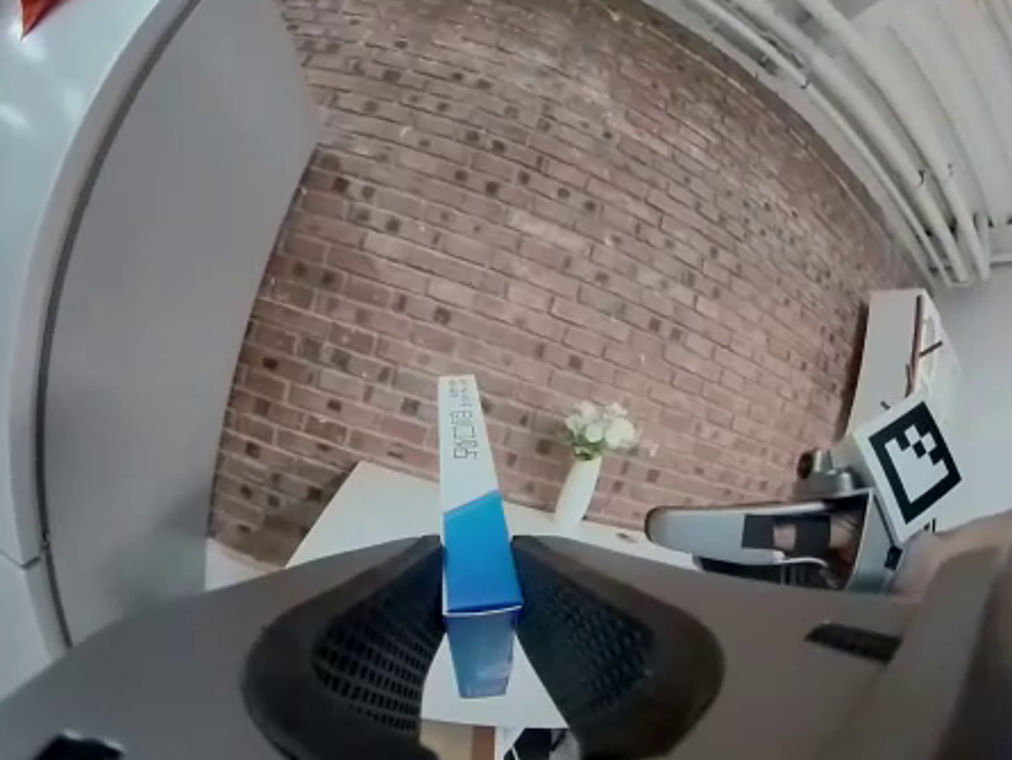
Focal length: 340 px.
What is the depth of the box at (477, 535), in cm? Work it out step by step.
True span ≈ 2.3 cm
Edges: (440, 537), (509, 535)
Span in pixels = sqrt((509 - 440)^2 + (537 - 535)^2) = 69 px
Distance from the camera = focal length * true span / span in pixels = 340 * 2.3 / 69 = 11.3 cm
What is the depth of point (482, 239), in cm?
82.9
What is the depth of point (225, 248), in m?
0.526
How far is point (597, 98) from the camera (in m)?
0.841
